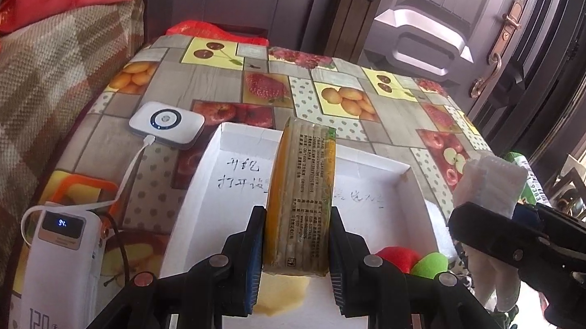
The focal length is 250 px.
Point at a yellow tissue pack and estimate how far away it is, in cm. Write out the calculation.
Pixel: (301, 199)
Endpoints: (267, 194), (332, 199)
Apparent size = sqrt((332 - 267)^2 + (199 - 194)^2) = 65 px
Actual size: about 2.8 cm
Depth = focal length * actual size / apparent size = 250 * 2.8 / 65 = 10.8 cm
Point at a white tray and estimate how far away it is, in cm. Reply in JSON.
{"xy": [413, 182], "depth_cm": 29.5}
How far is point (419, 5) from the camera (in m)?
0.68
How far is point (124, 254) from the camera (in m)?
0.18
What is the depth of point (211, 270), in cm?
7.2
